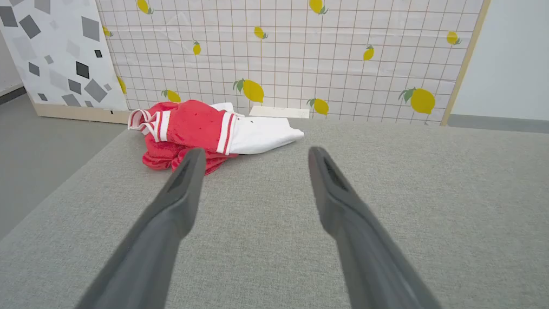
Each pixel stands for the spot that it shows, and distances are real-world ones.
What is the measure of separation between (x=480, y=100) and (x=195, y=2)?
114.8cm

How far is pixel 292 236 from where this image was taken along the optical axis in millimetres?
268

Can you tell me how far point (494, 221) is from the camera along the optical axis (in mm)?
290

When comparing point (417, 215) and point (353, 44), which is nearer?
point (417, 215)

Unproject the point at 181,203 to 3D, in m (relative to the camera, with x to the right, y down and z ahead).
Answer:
(-0.029, 0.015, 0.081)

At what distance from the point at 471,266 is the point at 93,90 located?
1.32m

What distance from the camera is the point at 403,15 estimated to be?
0.80 metres

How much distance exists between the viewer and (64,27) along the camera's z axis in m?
0.91

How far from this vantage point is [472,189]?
32.6cm

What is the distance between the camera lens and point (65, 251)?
0.25 metres

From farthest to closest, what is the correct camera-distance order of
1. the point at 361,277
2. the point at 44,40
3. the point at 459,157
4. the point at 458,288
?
the point at 44,40, the point at 459,157, the point at 458,288, the point at 361,277

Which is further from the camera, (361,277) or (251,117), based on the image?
(251,117)

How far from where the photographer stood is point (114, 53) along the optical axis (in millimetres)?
958

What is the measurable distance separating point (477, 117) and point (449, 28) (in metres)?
0.51

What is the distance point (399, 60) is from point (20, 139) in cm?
157.9

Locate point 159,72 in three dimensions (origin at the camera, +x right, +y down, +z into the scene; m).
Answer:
(-0.455, -0.326, 0.986)

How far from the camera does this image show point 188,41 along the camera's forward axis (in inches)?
35.65

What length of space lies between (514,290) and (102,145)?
48.54 inches

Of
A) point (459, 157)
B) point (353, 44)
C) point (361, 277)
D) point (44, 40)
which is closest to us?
point (361, 277)

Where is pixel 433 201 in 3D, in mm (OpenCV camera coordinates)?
(174, 51, 311)

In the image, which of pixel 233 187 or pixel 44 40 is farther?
pixel 44 40

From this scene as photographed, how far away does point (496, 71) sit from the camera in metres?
1.03

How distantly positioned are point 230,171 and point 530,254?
0.31m
